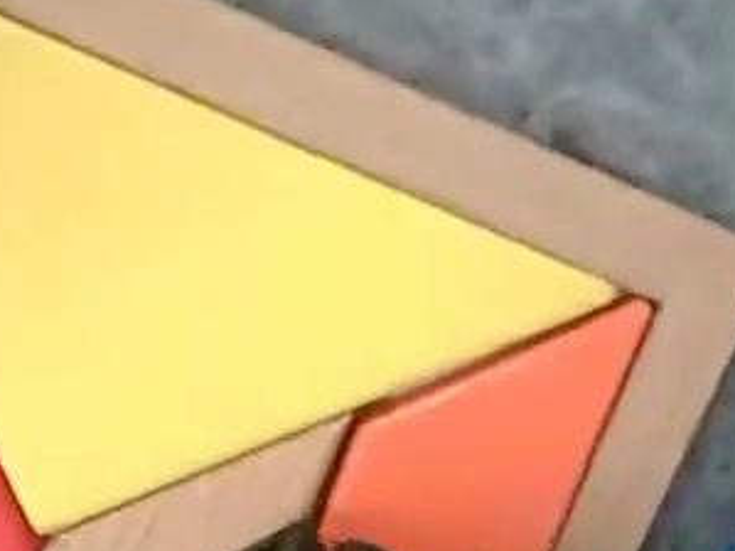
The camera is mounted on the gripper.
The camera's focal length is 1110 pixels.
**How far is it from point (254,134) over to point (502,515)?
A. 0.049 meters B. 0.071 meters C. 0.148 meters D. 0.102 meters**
A.

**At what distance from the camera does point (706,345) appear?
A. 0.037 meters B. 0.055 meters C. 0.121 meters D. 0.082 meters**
C.

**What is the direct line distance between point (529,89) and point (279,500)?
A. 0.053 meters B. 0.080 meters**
A.

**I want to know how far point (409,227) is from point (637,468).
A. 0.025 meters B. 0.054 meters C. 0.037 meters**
C.

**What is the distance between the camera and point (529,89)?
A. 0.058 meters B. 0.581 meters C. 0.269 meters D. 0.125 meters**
D.

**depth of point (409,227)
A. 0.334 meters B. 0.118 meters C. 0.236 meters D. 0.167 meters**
B.

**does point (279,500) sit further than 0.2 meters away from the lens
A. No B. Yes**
A.

